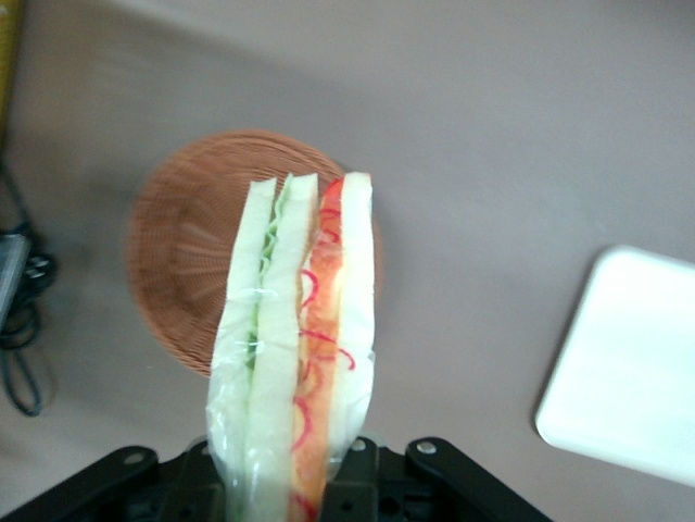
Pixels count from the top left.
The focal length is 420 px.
Depth reading at the spot at x=191, y=47, in inches? around 19.3 in
What's the distance to the spot at x=59, y=184 from the camera position, in inches? around 20.7 in
distance from camera to the spot at x=243, y=30, in inches? around 19.0 in
At what distance from the camera does the spot at x=566, y=369 appear, in inches? around 21.0 in
How long would a straight line from the spot at x=243, y=30 to the spot at x=91, y=282 be, in inches? around 14.4 in
Estimate depth: the spot at x=91, y=282. Answer in inches. around 21.4 in
